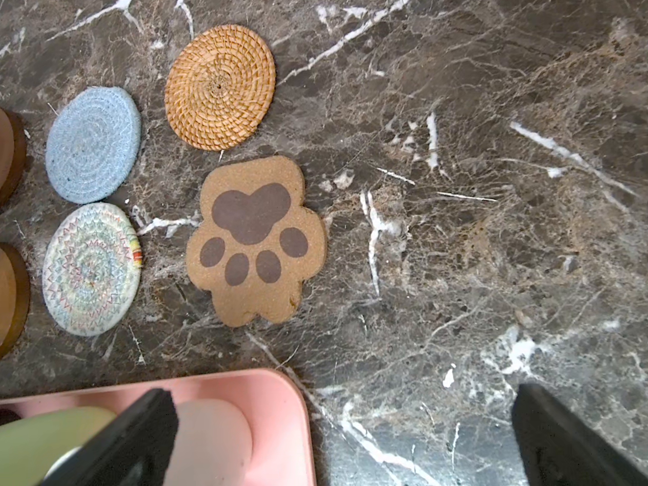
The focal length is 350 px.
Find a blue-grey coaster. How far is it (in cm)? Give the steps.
Pixel: (91, 153)
Edges: (78, 202), (107, 87)
Size in the image = √((107 − 78)² + (202 − 87)²) = 119 px
Real size ≈ 10.5 cm
Depth = focal length × real size / size in the image = 350 × 10.5 / 119 = 30.9 cm
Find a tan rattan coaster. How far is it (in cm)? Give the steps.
Pixel: (220, 83)
Edges: (187, 142), (253, 32)
Size in the image = √((253 − 187)² + (142 − 32)²) = 128 px
Real size ≈ 10.5 cm
Depth = focal length × real size / size in the image = 350 × 10.5 / 128 = 28.7 cm
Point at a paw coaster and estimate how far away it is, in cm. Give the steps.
Pixel: (259, 245)
Edges: (239, 163), (270, 320)
Size in the image = √((270 − 239)² + (320 − 163)²) = 160 px
Real size ≈ 11.8 cm
Depth = focal length × real size / size in the image = 350 × 11.8 / 160 = 25.8 cm
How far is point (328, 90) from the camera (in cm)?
28.5
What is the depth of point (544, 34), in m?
0.249
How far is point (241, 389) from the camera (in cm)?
26.2
